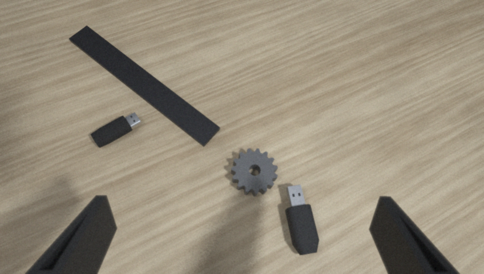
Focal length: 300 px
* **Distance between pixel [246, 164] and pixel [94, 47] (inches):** 5.3
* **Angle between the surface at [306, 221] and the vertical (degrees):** 90
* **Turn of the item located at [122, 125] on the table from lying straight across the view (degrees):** 36
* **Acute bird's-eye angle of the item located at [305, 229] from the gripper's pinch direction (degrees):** 80
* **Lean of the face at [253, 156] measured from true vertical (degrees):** 90
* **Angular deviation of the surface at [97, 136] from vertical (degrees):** 85
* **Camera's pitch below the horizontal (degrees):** 67
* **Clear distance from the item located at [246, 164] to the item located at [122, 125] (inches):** 2.5
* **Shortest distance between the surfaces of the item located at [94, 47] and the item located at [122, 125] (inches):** 0.4
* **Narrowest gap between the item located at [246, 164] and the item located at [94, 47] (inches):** 0.8
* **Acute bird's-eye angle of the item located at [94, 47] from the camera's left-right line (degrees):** 38
